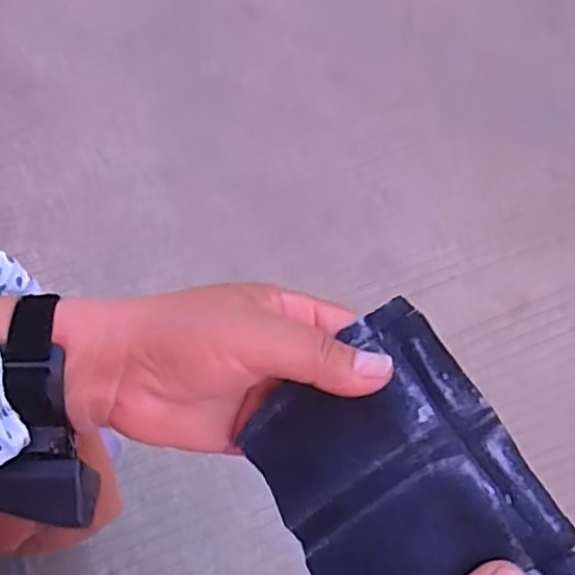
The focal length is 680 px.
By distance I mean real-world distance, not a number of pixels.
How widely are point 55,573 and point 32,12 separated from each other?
1.009 meters

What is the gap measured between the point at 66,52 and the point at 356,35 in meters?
0.536

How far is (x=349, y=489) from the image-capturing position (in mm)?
306

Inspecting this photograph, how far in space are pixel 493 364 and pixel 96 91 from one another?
0.801 m

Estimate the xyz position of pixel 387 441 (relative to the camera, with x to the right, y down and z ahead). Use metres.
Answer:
(0.043, 0.069, 0.303)

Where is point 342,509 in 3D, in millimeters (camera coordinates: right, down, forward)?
(24, 102, 306)

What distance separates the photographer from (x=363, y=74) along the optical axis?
52.61 inches

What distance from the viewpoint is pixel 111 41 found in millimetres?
1252

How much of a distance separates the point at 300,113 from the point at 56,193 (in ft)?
1.500

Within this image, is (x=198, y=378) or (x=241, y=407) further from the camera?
(x=241, y=407)

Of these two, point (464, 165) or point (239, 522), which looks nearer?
point (239, 522)

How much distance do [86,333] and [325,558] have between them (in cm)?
15.1

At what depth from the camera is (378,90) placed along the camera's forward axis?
1.324 metres

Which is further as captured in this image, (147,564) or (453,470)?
(147,564)

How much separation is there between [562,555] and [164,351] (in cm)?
18.0

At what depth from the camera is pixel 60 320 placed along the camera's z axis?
295mm

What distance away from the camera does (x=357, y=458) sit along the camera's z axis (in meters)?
0.308

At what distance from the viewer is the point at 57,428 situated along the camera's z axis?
0.297 metres

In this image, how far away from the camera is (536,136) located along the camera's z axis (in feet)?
4.685

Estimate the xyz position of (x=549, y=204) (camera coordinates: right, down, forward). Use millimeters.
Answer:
(444, -132, 1321)

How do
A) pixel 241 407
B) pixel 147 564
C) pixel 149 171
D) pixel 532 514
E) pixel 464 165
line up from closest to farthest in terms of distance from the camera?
pixel 532 514 < pixel 241 407 < pixel 147 564 < pixel 149 171 < pixel 464 165

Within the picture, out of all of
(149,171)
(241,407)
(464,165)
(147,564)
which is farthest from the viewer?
(464,165)

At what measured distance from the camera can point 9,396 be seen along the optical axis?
27.5cm
